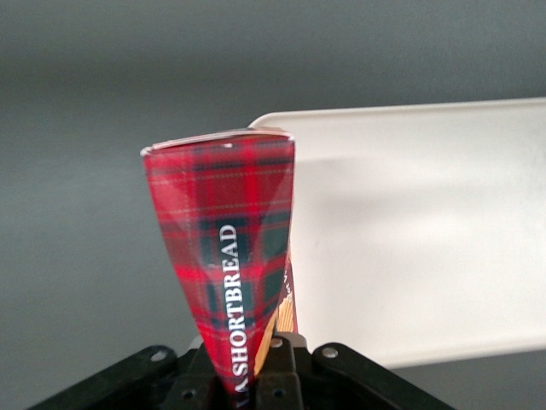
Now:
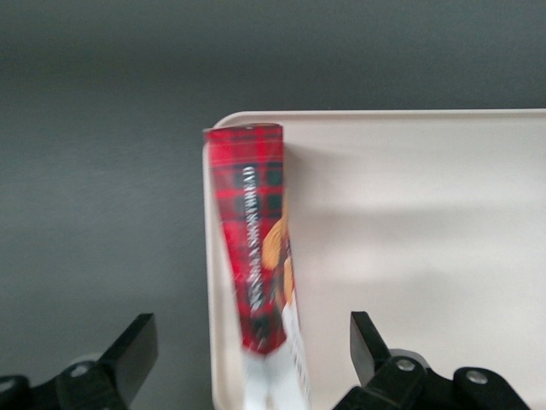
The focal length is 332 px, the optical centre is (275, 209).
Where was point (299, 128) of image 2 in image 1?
[315, 126]
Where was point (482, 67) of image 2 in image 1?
[467, 65]
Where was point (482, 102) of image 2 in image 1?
[468, 96]
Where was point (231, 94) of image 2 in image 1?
[256, 98]
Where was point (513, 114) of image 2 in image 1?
[493, 105]
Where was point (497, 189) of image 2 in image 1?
[482, 169]
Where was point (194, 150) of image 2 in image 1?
hidden
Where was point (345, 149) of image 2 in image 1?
[356, 142]
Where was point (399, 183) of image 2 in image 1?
[401, 168]
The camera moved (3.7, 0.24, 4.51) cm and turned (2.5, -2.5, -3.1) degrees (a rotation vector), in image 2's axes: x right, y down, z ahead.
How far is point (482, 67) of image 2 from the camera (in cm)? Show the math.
Match in image 1: (467, 65)
Lens distortion: small
Without the rotation = (467, 65) rotated by (-2.5, 2.5, 3.1) degrees = (491, 89)
Parallax in y = 89 − 67 = 22 px
Pixels from centre = 89 − 209 = -120 px
Depth = (focal length × move down − pixels from centre × move ahead) ÷ parallax = (332 × 0.24 − (-120) × 4.51) ÷ 22 = (79.68 − (-541.2)) ÷ 22 = 620.88 ÷ 22 = 28.2 cm
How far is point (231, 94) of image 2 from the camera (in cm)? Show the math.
Match in image 1: (256, 98)
Lens distortion: small
Without the rotation = (256, 98) rotated by (-2.5, 2.5, 3.1) degrees = (276, 114)
Parallax in x = 276 − 231 = 45 px
Pixels from centre = 276 − 275 = 1 px
Depth = (focal length × move right − pixels from centre × move ahead) ÷ parallax = (332 × 3.7 − 1 × 4.51) ÷ 45 = (1228.4 − 4.51) ÷ 45 = 1223.89 ÷ 45 = 27.2 cm
